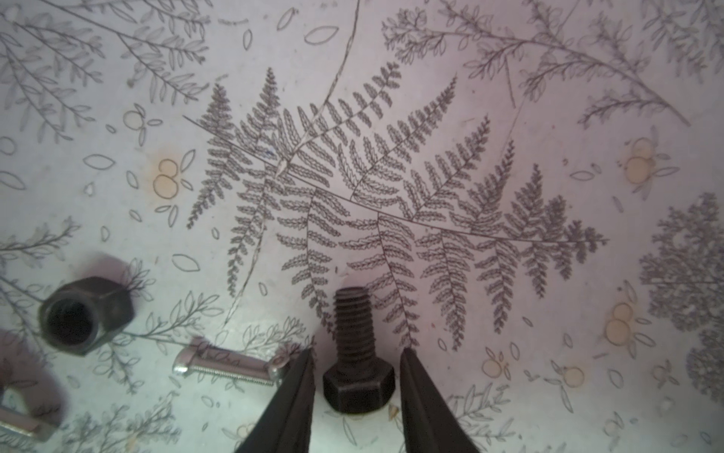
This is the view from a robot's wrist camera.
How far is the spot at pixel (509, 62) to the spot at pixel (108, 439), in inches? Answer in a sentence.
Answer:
The estimated distance from the spot at pixel (108, 439) to the spot at pixel (509, 62) is 8.1 inches.
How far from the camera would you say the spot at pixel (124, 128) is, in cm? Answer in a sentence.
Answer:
The spot at pixel (124, 128) appears at a camera distance of 9.2 centimetres.
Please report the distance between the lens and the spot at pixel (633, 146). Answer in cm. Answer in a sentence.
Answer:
From where the picture was taken, the spot at pixel (633, 146) is about 9.9 centimetres away.
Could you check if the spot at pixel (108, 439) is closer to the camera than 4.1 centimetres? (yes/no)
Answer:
no
